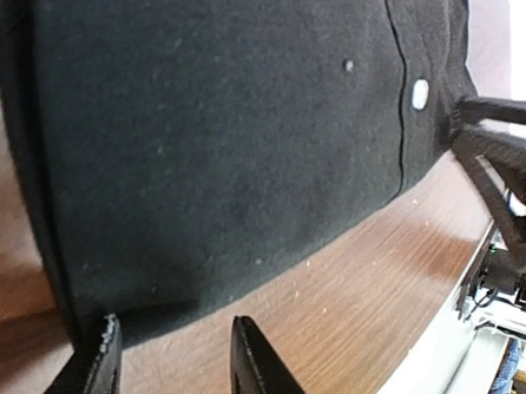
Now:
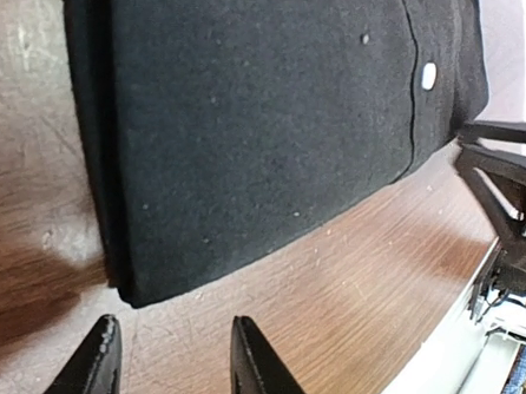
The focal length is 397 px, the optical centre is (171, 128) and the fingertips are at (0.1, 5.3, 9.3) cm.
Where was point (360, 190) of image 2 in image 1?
[338, 228]
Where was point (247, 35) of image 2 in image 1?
[203, 73]
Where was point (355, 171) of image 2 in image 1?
[331, 211]
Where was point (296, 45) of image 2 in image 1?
[263, 78]
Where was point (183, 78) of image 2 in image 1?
[124, 129]
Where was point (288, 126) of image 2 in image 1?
[252, 171]
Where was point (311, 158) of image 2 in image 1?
[278, 203]
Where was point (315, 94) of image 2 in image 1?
[286, 133]
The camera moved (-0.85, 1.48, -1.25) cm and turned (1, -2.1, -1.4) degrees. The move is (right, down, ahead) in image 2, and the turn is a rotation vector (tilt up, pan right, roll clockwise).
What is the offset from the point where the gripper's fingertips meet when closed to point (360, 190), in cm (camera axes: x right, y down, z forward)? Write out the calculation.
In image 1: (338, 228)
Lens distortion: large, but it has little effect on this depth
With the camera's turn undone = (338, 228) rotated by (-1, 2.1, 1.4) degrees = (354, 241)
Shift in y = 241 - 190 = 51 px
Pixels from centre = 241 - 128 = 113 px
Depth = (focal length * move down - pixels from centre * move ahead) / shift = (397 * 1.48 - 113 * (-1.25)) / 51 = (587.56 - (-141.25)) / 51 = 728.81 / 51 = 14.3 cm
Right of the camera ≈ 7.4 cm
Down from the camera ≈ 2.4 cm
From the fingertips = (right, down, depth) - fingertips = (7.4, 2.4, 14.3) - (0.1, 5.3, 9.3) = (7.3, -2.9, 5.0) cm
Is that point where the fingertips would close? no
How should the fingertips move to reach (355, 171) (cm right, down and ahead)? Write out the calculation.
In image 1: (331, 211)
Lens distortion: large, but it has little effect on this depth
With the camera's turn undone = (331, 211) rotated by (-1, 2.1, 1.4) degrees = (347, 224)
Shift in y = 224 - 171 = 53 px
Pixels from centre = 224 - 128 = 96 px
Depth = (focal length * move down - pixels from centre * move ahead) / shift = (397 * 1.48 - 96 * (-1.25)) / 53 = (587.56 - (-120)) / 53 = 707.56 / 53 = 13.4 cm
Right of the camera ≈ 6.7 cm
Down from the camera ≈ 1.6 cm
From the fingertips = (right, down, depth) - fingertips = (6.7, 1.6, 13.4) - (0.1, 5.3, 9.3) = (6.6, -3.7, 4.1) cm
Is that point where the fingertips would close? no
